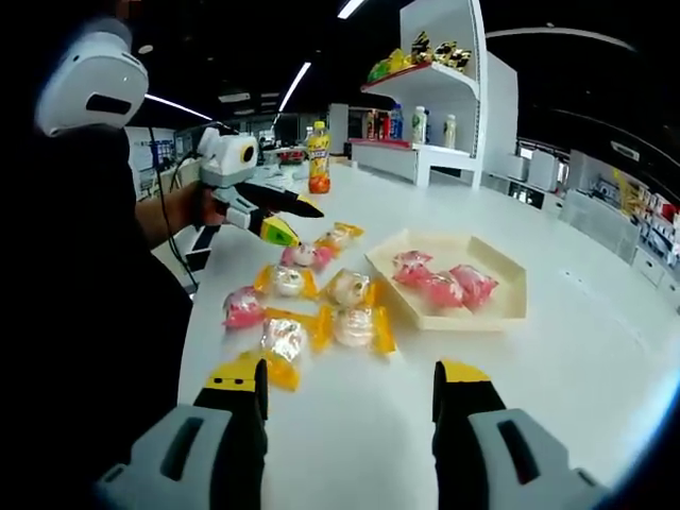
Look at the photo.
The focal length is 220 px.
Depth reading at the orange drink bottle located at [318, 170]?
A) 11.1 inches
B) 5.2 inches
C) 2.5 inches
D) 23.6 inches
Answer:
D
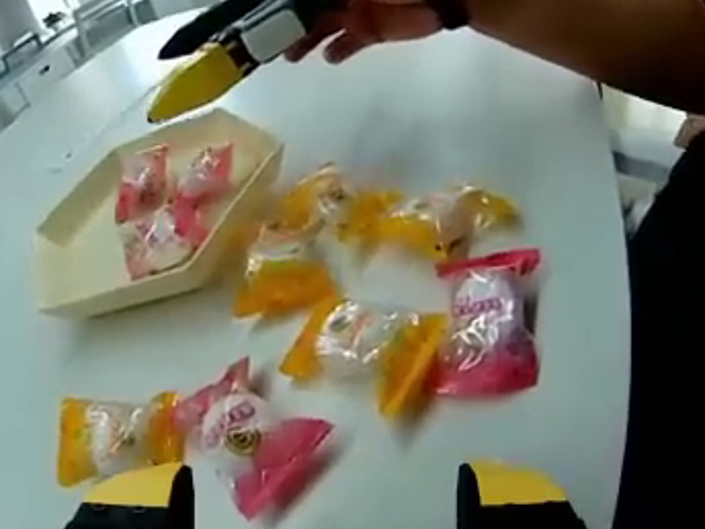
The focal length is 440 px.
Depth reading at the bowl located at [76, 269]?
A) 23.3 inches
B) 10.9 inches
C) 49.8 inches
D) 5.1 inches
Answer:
B
